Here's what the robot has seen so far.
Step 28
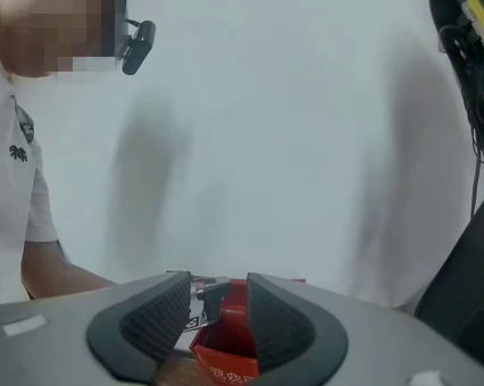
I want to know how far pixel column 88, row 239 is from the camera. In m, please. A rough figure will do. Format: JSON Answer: {"result_m": 0.58}
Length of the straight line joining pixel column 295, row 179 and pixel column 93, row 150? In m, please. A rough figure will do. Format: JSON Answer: {"result_m": 0.71}
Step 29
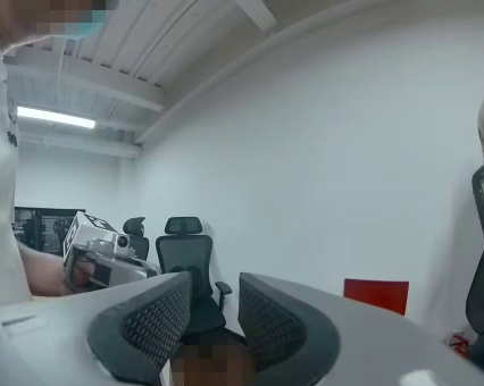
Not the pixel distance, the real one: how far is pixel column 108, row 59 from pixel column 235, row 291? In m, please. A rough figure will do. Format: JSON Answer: {"result_m": 2.20}
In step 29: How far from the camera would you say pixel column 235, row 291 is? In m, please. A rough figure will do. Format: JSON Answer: {"result_m": 1.08}
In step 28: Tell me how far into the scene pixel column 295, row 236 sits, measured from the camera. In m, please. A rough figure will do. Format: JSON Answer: {"result_m": 0.50}
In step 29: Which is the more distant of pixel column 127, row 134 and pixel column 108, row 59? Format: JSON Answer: {"result": "pixel column 127, row 134"}
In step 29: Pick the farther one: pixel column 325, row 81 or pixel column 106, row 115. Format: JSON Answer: {"result": "pixel column 106, row 115"}
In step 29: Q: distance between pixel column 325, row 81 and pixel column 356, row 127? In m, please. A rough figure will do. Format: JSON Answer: {"result_m": 0.33}
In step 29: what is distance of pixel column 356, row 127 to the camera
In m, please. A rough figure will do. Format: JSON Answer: {"result_m": 0.79}
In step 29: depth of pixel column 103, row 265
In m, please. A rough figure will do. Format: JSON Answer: {"result_m": 0.16}
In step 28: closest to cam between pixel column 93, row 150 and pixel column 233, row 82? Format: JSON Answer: {"result": "pixel column 233, row 82"}
